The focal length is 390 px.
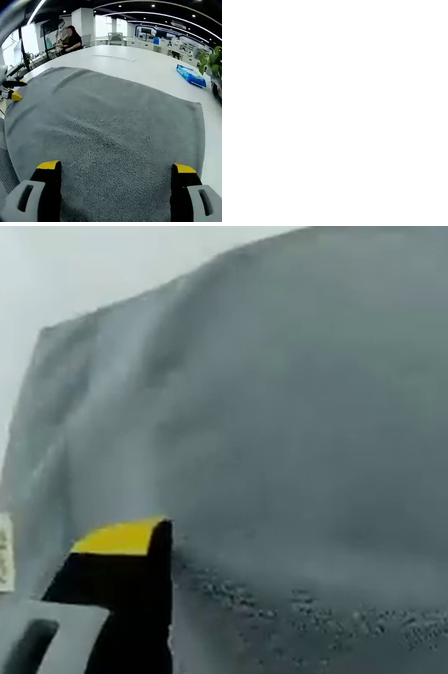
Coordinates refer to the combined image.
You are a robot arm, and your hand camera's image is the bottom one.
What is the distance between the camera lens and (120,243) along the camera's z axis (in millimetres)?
344

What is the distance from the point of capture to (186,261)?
10.88 inches

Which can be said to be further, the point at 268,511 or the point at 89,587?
the point at 268,511

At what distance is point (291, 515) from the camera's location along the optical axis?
13.8 cm

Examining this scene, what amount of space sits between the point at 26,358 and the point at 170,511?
191mm

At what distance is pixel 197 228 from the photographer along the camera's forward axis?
0.31m

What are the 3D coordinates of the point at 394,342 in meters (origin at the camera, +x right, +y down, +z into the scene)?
(0.081, -0.051, 0.169)

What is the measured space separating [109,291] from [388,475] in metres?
0.25

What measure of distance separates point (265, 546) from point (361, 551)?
33mm

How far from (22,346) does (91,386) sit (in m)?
0.12

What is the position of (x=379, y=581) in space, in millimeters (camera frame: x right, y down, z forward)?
(46, 44, 113)

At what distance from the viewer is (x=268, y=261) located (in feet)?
0.79

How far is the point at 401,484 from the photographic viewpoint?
0.428 feet

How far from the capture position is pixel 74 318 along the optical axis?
272mm

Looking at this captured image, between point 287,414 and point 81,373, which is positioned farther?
point 81,373

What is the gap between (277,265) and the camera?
235 mm

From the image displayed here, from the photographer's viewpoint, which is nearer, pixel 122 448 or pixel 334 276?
pixel 122 448
